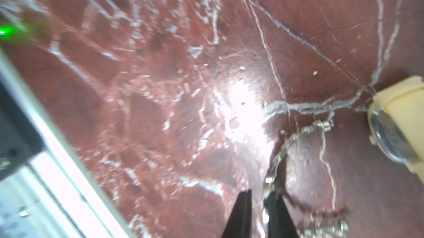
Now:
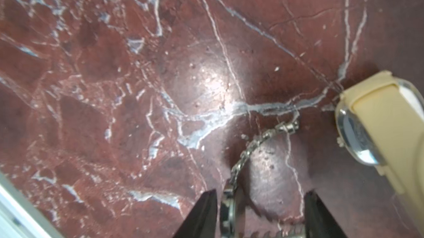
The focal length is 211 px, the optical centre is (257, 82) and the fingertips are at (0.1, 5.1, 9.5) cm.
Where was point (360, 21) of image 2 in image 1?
[392, 32]
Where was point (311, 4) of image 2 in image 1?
[348, 17]
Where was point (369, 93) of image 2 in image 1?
[401, 95]
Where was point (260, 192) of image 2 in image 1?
[295, 184]
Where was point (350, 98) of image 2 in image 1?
[383, 99]
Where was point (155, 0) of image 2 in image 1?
[214, 15]
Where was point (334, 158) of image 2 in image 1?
[366, 155]
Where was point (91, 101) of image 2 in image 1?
[154, 97]
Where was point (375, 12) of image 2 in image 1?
[406, 24]
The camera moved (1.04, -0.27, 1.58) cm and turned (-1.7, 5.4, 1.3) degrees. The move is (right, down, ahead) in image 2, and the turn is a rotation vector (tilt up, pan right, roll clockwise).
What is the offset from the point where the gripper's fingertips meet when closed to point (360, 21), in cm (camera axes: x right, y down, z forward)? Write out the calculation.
In image 1: (392, 32)
Lens distortion: small
Without the rotation = (392, 32) rotated by (1.7, -5.4, -1.3) degrees = (365, 25)
Parallax in x = 365 - 360 = 5 px, too small to triangulate
Estimated depth ≈ 8.4 cm
Right of the camera ≈ 4.1 cm
Down from the camera ≈ -2.2 cm
From the fingertips = (right, down, depth) - fingertips = (4.1, -2.2, 8.4) - (0.1, 5.1, 9.5) = (4.0, -7.3, -1.1) cm
Between the fingers? no
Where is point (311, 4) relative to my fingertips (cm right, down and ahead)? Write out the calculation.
In image 1: (348, 17)
Lens distortion: small
Without the rotation = (348, 17) rotated by (1.7, -5.4, -1.3) degrees = (325, 11)
Parallax in x = 325 - 311 = 14 px
Pixels from centre = 325 - 257 = 68 px
Depth = (focal length * move right - pixels from centre * move ahead) / parallax = (211 * 1.04 - 68 * 1.58) / 14 = (219.44 - 107.44) / 14 = 112 / 14 = 8.0 cm
Right of the camera ≈ 2.1 cm
Down from the camera ≈ -2.7 cm
From the fingertips = (right, down, depth) - fingertips = (2.1, -2.7, 8.0) - (0.1, 5.1, 9.5) = (2.0, -7.8, -1.5) cm
Between the fingers? no
